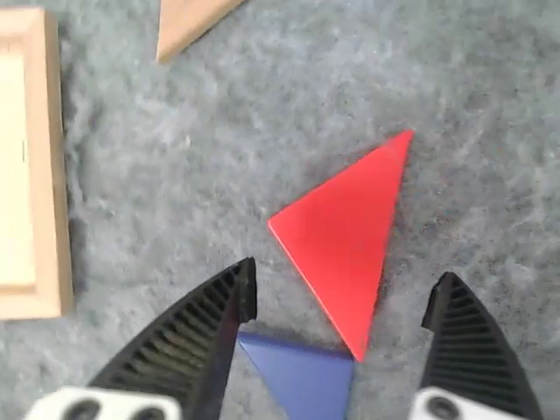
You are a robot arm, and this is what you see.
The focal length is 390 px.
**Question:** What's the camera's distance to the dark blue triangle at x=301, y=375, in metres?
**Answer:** It's about 0.159 metres away.

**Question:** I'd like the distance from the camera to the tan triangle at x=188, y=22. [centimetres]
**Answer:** About 15.5 centimetres from the camera.

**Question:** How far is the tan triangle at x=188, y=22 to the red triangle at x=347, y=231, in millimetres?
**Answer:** Looks like 103 millimetres.

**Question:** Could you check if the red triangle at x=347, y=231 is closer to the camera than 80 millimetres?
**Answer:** No

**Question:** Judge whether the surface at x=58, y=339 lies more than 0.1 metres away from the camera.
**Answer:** Yes

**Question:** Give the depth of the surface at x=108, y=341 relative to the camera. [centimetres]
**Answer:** About 16.8 centimetres from the camera.

